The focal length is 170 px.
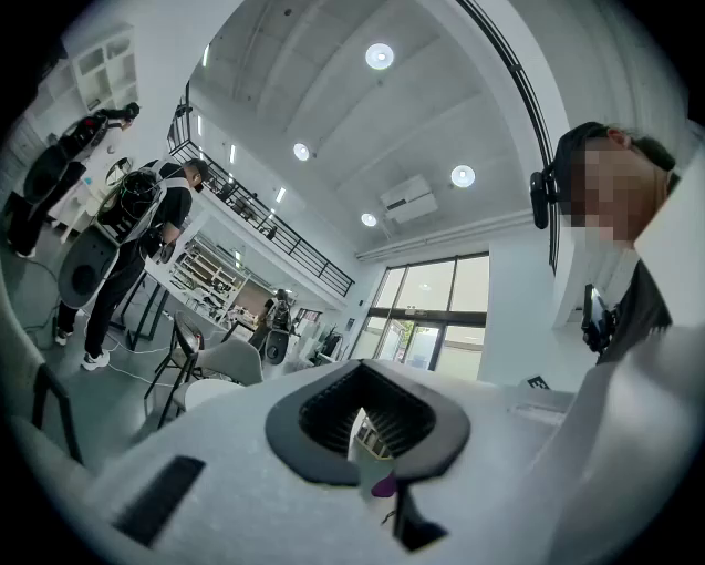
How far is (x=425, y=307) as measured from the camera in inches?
175.44

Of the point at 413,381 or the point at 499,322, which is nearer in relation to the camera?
the point at 413,381

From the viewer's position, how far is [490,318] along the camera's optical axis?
270.3cm

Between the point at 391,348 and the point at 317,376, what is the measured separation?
5.136 meters

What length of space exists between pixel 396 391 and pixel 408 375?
11mm

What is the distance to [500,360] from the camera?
2210 mm

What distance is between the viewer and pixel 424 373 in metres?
0.079

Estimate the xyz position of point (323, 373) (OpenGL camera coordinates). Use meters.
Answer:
(-0.016, -0.049, -0.083)

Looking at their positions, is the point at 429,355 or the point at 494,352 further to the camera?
the point at 429,355

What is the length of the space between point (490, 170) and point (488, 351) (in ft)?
12.218

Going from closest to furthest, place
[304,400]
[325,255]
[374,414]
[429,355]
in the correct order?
[304,400]
[374,414]
[429,355]
[325,255]

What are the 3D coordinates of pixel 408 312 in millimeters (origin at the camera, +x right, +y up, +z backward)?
(1665, -910, -4736)

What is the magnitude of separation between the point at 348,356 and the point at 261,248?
4.126 m

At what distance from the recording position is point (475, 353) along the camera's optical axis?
118.00 inches

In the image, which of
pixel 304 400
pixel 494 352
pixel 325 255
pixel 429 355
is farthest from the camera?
pixel 325 255

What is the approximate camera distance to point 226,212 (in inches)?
145.70

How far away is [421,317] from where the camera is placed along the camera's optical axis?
4399 millimetres

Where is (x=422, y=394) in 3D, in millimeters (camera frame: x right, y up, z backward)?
(31, -52, -65)

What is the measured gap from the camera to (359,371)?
0.095m

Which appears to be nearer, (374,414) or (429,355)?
(374,414)

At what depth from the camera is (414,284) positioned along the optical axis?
512.8 centimetres

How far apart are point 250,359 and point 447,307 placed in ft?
14.194

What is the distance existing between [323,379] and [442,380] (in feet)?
0.196
